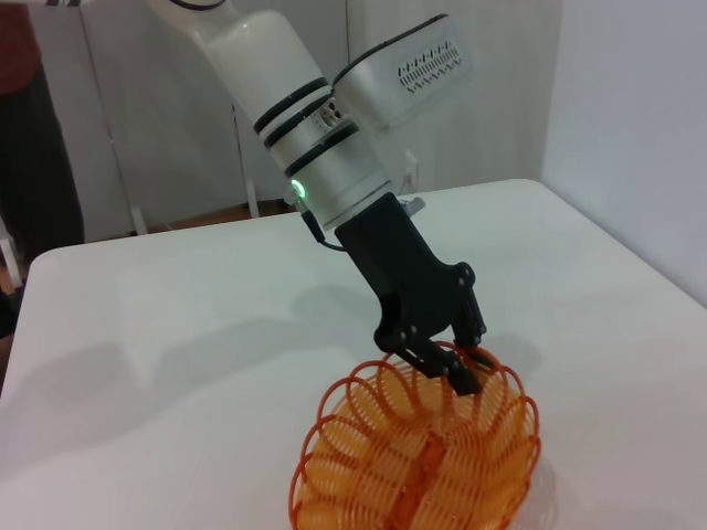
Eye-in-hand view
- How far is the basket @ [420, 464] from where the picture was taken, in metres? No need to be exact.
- 0.44 metres
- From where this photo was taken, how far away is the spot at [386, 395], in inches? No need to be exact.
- 19 inches
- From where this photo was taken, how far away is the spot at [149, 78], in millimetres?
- 1752 millimetres
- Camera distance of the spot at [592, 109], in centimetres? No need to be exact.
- 75 centimetres
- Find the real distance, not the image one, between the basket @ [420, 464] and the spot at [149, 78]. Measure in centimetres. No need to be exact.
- 156 centimetres
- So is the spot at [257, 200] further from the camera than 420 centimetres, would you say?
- No
